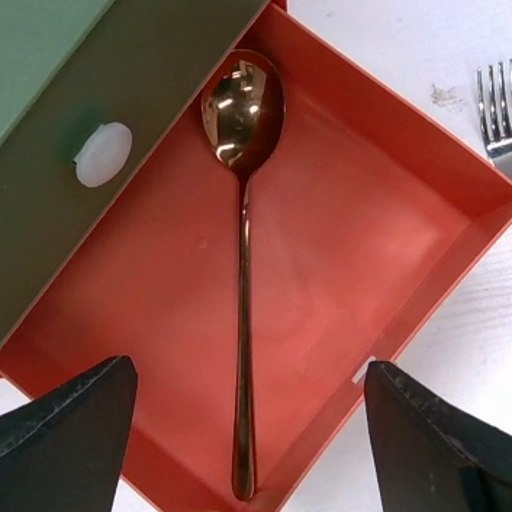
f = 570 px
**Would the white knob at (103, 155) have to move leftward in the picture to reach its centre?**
No

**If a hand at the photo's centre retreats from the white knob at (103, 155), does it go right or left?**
Right

